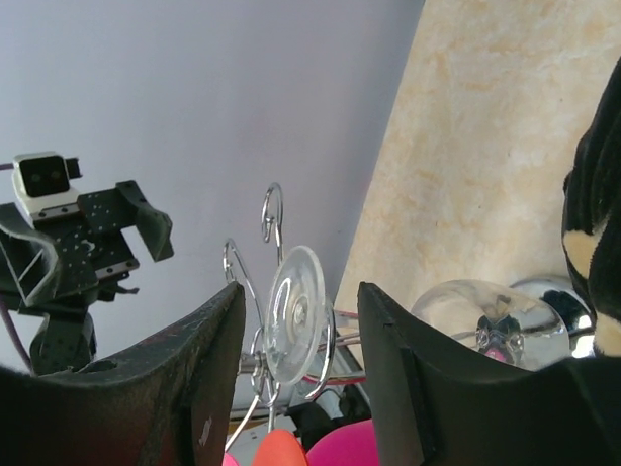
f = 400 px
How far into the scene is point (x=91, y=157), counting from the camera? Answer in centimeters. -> 64.3 cm
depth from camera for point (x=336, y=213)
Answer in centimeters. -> 83.8 cm
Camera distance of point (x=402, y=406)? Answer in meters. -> 0.082 m
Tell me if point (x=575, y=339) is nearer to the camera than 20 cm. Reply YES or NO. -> NO
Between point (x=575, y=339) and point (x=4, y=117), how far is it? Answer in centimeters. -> 78.9 cm
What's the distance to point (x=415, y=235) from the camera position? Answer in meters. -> 0.639 m
